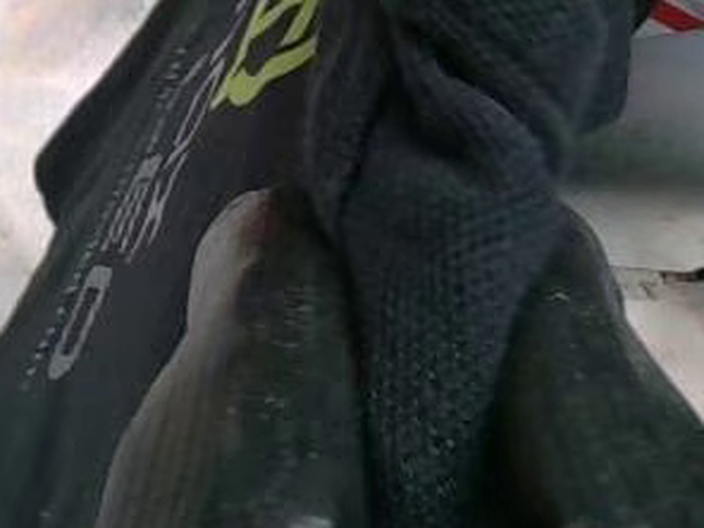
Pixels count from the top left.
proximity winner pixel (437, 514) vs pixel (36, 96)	pixel (437, 514)
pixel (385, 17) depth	2.6 inches
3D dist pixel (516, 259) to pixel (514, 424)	0.4 inches
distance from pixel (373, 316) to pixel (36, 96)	35.8 inches
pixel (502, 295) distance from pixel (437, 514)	0.6 inches
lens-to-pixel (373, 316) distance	2.6 inches
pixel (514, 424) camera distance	2.5 inches
